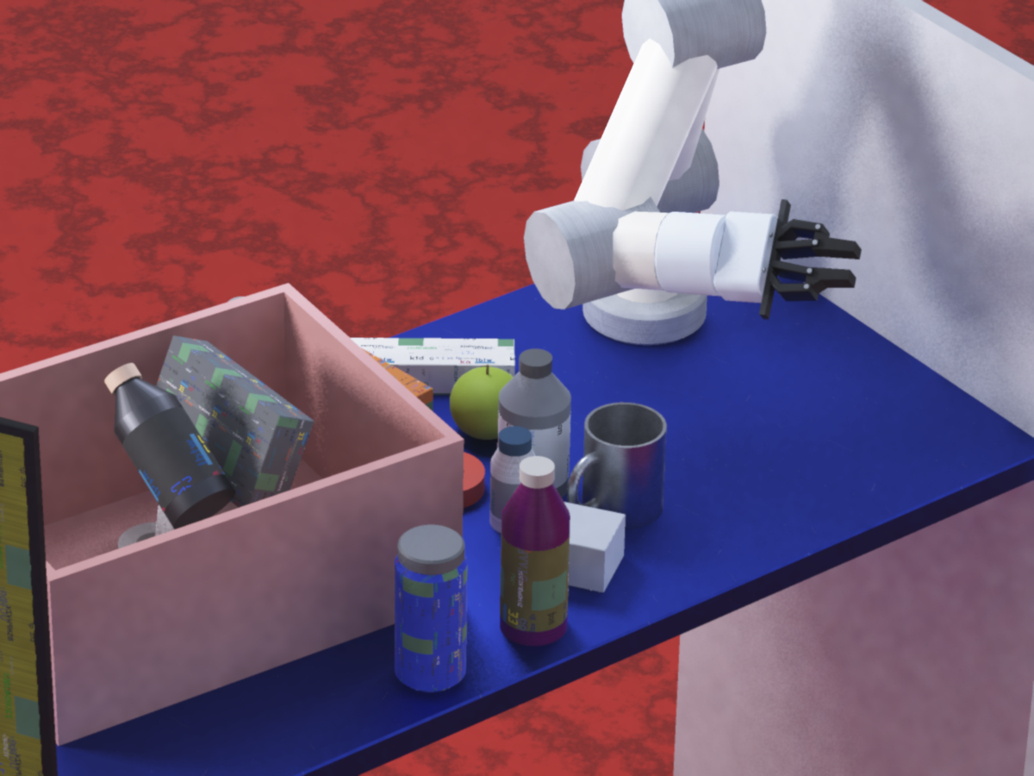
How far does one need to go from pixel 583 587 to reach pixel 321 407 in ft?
0.983

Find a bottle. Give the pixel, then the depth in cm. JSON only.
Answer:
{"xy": [167, 449], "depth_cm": 352.3}

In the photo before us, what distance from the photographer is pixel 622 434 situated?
3.768m

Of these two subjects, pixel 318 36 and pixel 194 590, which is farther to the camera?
pixel 318 36

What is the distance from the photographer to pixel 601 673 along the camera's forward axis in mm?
4785

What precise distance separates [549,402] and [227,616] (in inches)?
15.60

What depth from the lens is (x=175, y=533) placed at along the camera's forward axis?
11.246 feet

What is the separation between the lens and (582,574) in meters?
3.654

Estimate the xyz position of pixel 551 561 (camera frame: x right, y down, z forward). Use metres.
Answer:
(0.030, 0.149, 3.545)

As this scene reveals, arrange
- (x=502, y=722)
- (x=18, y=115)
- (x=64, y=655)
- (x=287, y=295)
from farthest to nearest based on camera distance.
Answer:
1. (x=18, y=115)
2. (x=502, y=722)
3. (x=287, y=295)
4. (x=64, y=655)

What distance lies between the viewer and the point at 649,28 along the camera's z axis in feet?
12.410

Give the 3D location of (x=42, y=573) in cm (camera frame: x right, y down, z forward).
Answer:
(-35.8, 14.0, 311.2)

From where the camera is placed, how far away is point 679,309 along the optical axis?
3992mm

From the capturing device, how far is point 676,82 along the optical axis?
3762 mm

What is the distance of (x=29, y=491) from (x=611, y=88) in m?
2.975

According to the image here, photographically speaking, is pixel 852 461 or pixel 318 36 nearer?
pixel 852 461

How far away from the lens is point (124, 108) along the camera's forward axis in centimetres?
588.6

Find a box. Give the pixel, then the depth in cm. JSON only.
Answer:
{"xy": [237, 419], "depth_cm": 357.4}

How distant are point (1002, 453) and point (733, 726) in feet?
2.381
